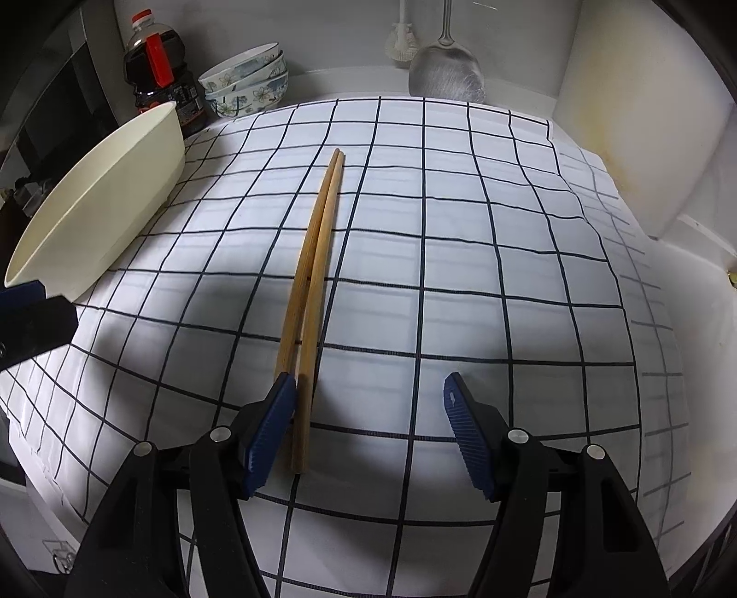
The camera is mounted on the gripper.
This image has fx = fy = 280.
Question: Range to the spot at pixel (255, 420), in mm?
Answer: 81

Question: Give the depth of the spot at pixel (255, 486) relative to the camera. Give it in mm.
Answer: 64

Question: Which one is less deep in the scene, the spot at pixel (505, 152) or the checked cloth seen at (484, 276)?
Answer: checked cloth seen at (484, 276)

Question: Report the depth value at the spot at pixel (556, 321). Give it in mm.
Answer: 136

Question: I need to know which is nearer the camera, the spot at pixel (424, 204) or the spot at pixel (337, 82).
Answer: spot at pixel (424, 204)

